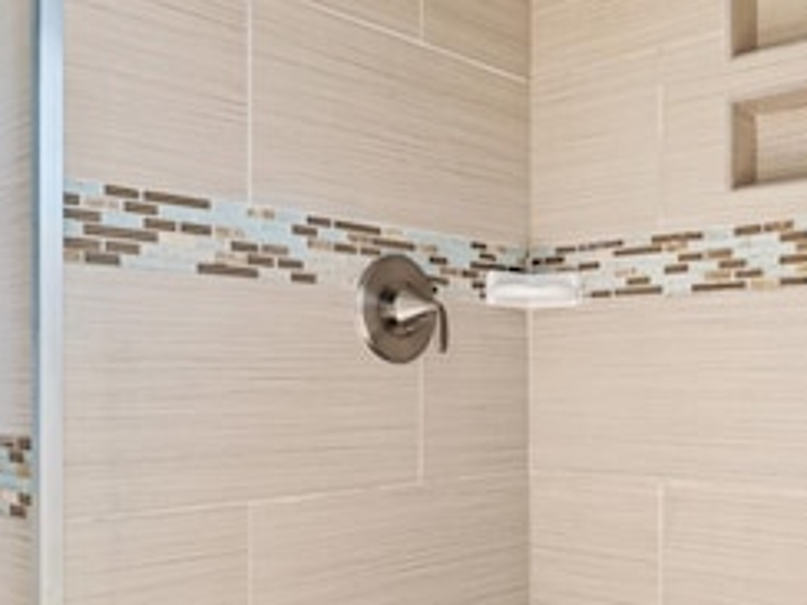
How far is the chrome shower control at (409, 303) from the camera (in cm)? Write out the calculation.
Endpoints: (402, 255), (402, 365)
True size: about 16.3 cm
Size in the image = 365 - 255 = 110 px
Focal length: about 1000 px
Depth = focal length * true size / size in the image = 1000 * 16.3 / 110 = 148.2 cm
